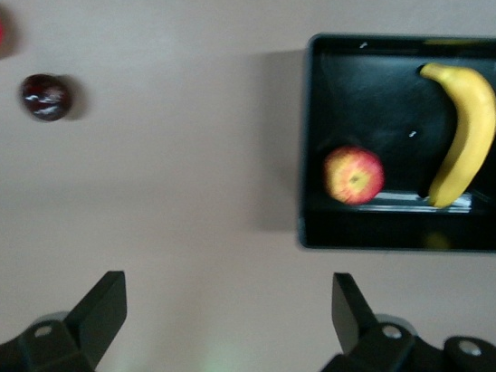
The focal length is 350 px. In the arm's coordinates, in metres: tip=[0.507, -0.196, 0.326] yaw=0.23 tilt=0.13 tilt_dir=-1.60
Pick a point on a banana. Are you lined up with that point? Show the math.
Banana: at (472, 95)
Going straight down, the gripper lands at: (251, 152)
Error right in the picture ≈ 0.263 m
Error up in the picture ≈ 0.075 m
Picture right, in the arm's axes = (cos(yaw), sin(yaw)) = (cos(0.23), sin(0.23)) = (0.974, 0.228)
Picture up, in the arm's axes = (-sin(yaw), cos(yaw)) = (-0.228, 0.974)
Move = error right × picture right + error up × picture up = 0.263 × (0.974, 0.228) + 0.075 × (-0.228, 0.974) = (0.239, 0.133) m
Target = tip + move = (0.507, -0.196) + (0.239, 0.133) = (0.746, -0.063) m
Length of the move = √(0.239² + 0.133²) = 0.274 m
Lined up (within 0.02 m)? 0.274 ≥ 0.02, so no
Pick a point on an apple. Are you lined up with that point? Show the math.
Apple: at (353, 168)
Going straight down, the gripper lands at: (251, 152)
Error right in the picture ≈ 0.125 m
Error up in the picture ≈ -0.009 m
Picture right, in the arm's axes = (cos(yaw), sin(yaw)) = (cos(0.23), sin(0.23)) = (0.974, 0.228)
Picture up, in the arm's axes = (-sin(yaw), cos(yaw)) = (-0.228, 0.974)
Move = error right × picture right + error up × picture up = 0.125 × (0.974, 0.228) + (-0.009) × (-0.228, 0.974) = (0.124, 0.020) m
Target = tip + move = (0.507, -0.196) + (0.124, 0.020) = (0.631, -0.176) m
Length of the move = √(0.124² + 0.020²) = 0.126 m
Lined up (within 0.02 m)? 0.126 ≥ 0.02, so no
